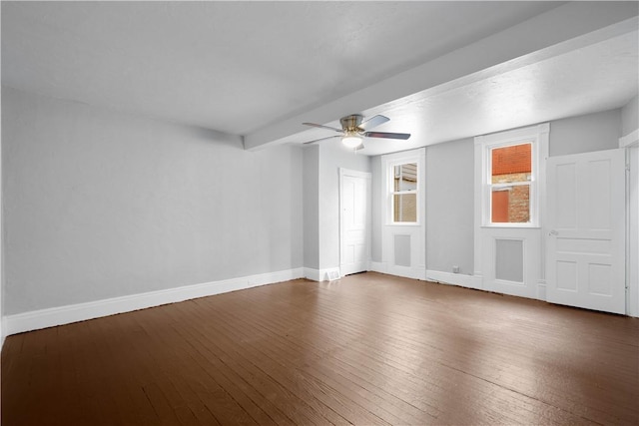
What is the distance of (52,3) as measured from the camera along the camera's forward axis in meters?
2.00

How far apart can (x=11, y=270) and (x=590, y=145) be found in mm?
7504

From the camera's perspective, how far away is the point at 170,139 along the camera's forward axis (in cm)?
453

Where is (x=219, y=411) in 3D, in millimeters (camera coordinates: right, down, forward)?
(-680, 1346, 2012)

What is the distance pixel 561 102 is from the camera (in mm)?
3664

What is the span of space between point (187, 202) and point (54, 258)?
173 centimetres

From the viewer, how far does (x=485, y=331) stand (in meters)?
3.37

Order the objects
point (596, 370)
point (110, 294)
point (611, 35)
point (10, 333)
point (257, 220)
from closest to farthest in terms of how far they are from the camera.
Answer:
1. point (611, 35)
2. point (596, 370)
3. point (10, 333)
4. point (110, 294)
5. point (257, 220)

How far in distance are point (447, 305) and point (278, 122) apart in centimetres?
373

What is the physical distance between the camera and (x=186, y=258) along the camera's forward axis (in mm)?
4668

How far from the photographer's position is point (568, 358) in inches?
107

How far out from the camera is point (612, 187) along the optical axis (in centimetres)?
386

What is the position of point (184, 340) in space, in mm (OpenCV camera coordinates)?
(-1450, 1369, 3182)

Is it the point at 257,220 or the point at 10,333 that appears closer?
the point at 10,333

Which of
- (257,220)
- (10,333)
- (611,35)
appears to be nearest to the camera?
(611,35)

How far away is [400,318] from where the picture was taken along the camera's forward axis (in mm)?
3785

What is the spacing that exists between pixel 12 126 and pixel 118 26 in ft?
7.45

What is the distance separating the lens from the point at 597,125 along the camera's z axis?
4.13 m

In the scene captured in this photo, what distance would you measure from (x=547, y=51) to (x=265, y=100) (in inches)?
111

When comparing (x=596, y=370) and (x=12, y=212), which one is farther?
(x=12, y=212)

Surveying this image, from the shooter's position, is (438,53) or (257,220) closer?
(438,53)

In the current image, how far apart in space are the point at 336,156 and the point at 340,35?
12.8 feet

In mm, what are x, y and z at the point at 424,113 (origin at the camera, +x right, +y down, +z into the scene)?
(1402, -1329, 3951)
